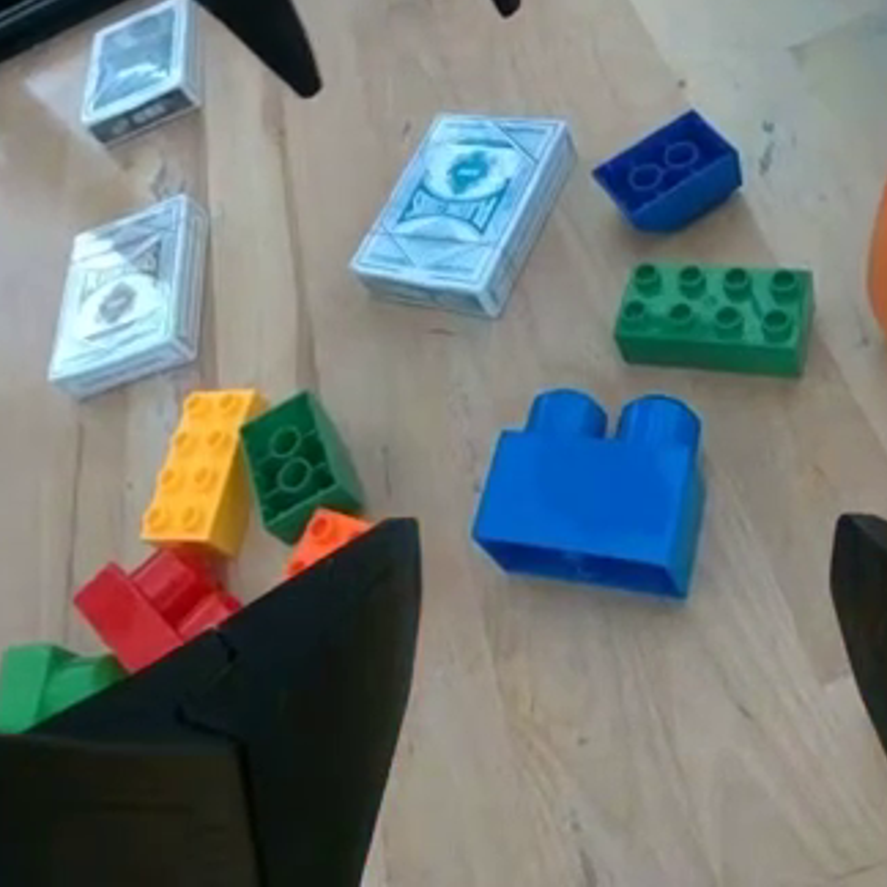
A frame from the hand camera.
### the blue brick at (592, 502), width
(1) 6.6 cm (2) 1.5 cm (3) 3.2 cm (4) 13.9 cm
1

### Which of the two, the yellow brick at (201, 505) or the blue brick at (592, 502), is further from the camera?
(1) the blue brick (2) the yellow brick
2

